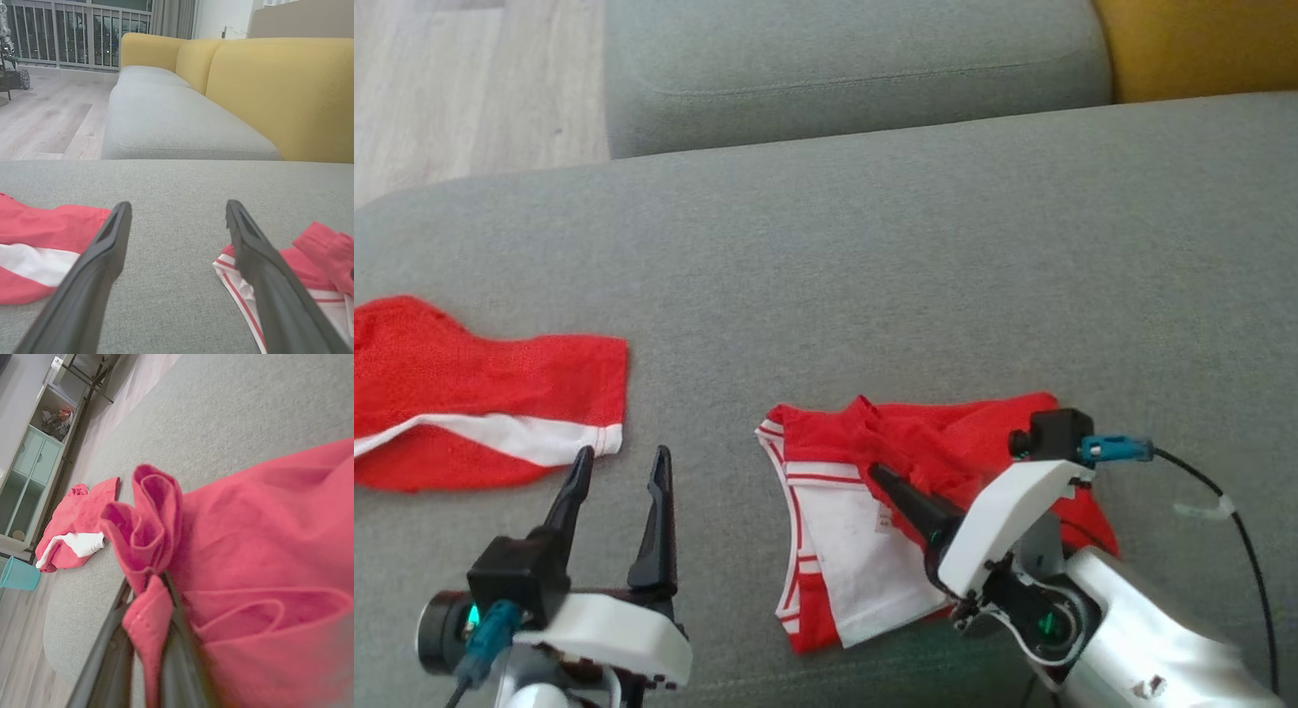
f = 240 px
depth order point <254, 446> vs point <97, 423> - farther	Point <97, 423>.
viewer distance to point <85, 609>	28 cm.
point <73, 660> distance to camera	27 cm.
point <197, 467> camera distance	21 cm.
